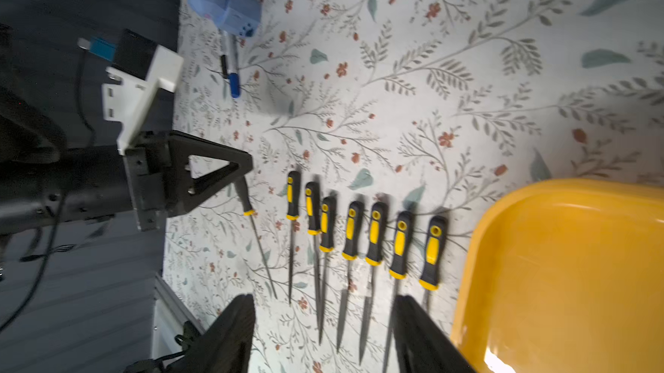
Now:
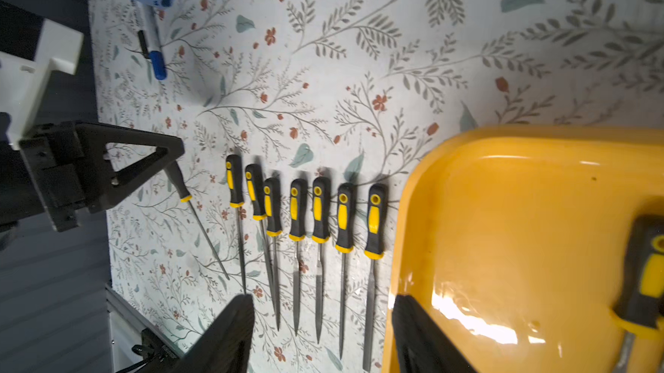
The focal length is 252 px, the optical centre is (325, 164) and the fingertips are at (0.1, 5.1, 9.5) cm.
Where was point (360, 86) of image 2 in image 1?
[427, 122]
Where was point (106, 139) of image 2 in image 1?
[189, 151]
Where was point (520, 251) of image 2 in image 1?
[593, 305]
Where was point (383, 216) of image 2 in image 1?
[442, 248]
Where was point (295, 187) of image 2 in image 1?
[353, 208]
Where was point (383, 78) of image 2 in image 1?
[451, 117]
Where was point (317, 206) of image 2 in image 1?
[374, 229]
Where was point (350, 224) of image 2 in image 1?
[406, 251]
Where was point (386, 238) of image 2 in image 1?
[442, 271]
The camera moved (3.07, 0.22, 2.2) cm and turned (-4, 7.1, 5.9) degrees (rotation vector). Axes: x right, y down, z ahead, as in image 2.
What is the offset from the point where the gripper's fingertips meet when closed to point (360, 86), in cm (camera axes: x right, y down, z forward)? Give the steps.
Same point in image 1: (427, 122)
Lens distortion: small
Corrected for the turn = (427, 122) rotated by (4, -7.1, -5.9) degrees = (388, 97)
Parallax in x = 388 - 360 = 28 px
Pixels from centre = 388 - 325 = 63 px
Depth = (focal length * move right - pixels from centre * move ahead) / parallax = (252 * 3.07 - 63 * 2.2) / 28 = (773.64 - 138.6) / 28 = 635.04 / 28 = 22.7 cm
Right of the camera ~ 3.2 cm
Down from the camera ~ -6.5 cm
Offset = (right, down, depth) - fingertips = (3.2, -6.5, 22.7) - (0.1, 5.1, 9.5) = (3.1, -11.6, 13.2) cm
Would closing now pinch that exact spot? no
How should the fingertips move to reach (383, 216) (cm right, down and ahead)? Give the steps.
Same point in image 1: (442, 248)
Lens distortion: small
Corrected for the turn = (442, 248) rotated by (4, -7.1, -5.9) degrees = (411, 215)
Parallax in x = 411 - 383 = 28 px
Pixels from centre = 411 - 325 = 86 px
Depth = (focal length * move right - pixels from centre * move ahead) / parallax = (252 * 3.07 - 86 * 2.2) / 28 = (773.64 - 189.2) / 28 = 584.44 / 28 = 20.9 cm
Right of the camera ~ 4.8 cm
Down from the camera ~ 4.0 cm
Offset = (right, down, depth) - fingertips = (4.8, 4.0, 20.9) - (0.1, 5.1, 9.5) = (4.7, -1.1, 11.4) cm
Would closing now pinch that exact spot? no
